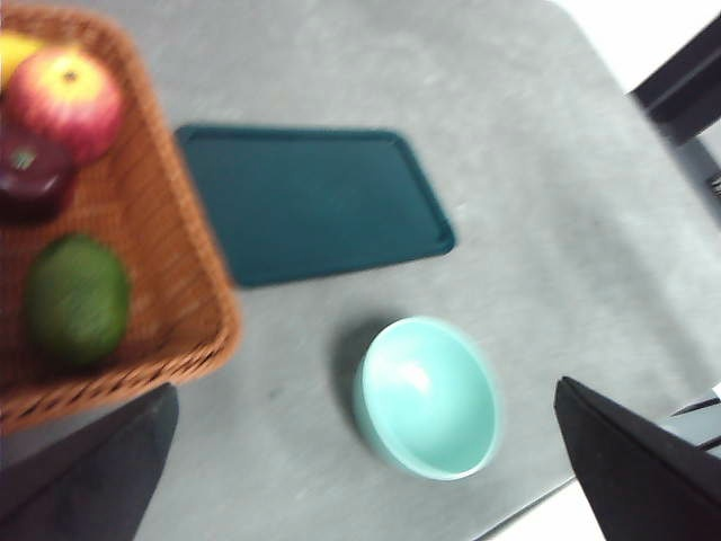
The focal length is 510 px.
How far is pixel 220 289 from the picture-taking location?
0.326 metres

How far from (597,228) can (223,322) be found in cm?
56.7

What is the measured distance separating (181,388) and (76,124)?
0.184 meters

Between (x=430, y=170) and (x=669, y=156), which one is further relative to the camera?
(x=669, y=156)

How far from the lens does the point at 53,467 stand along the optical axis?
84 millimetres

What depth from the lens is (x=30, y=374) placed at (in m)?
0.304

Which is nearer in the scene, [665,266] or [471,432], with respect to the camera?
[471,432]

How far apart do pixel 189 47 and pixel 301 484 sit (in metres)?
0.409

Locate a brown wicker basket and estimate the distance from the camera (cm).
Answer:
[186,242], 34.0 cm

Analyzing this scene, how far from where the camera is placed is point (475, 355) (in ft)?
1.386

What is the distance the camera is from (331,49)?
603mm

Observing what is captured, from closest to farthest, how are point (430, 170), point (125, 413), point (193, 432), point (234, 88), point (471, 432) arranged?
point (125, 413), point (193, 432), point (471, 432), point (234, 88), point (430, 170)

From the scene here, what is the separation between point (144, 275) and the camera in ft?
1.182

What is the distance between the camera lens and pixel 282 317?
40.9 cm

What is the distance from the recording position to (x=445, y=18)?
30.54 inches

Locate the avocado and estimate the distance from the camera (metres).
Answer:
(77,299), 0.288 metres

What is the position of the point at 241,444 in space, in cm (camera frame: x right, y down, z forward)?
(-8.6, 11.8, 34.9)

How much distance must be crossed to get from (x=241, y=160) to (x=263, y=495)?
0.911 ft

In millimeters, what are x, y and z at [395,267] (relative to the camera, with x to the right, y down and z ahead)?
(26, -3, 492)
